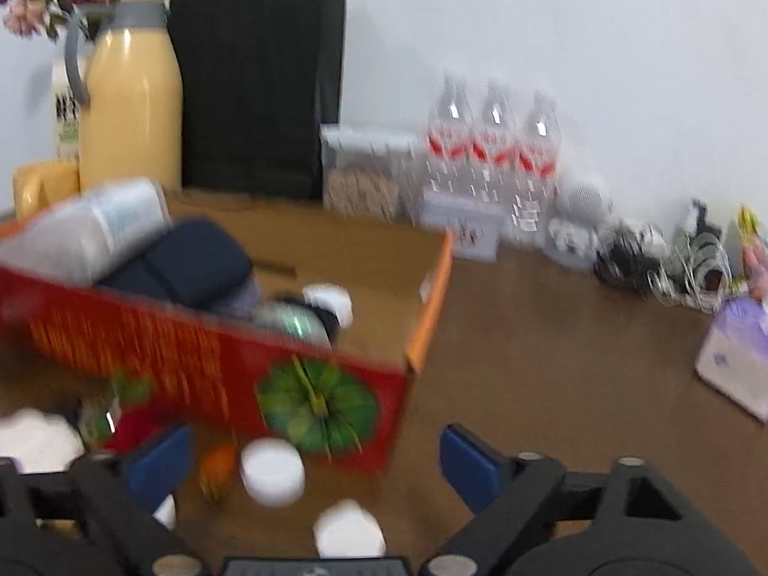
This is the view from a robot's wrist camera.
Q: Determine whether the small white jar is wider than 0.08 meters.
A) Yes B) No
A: B
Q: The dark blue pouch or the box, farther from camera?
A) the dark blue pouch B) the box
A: A
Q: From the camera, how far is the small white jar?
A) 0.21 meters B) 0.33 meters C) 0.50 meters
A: A
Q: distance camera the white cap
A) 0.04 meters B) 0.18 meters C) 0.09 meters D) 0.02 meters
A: B
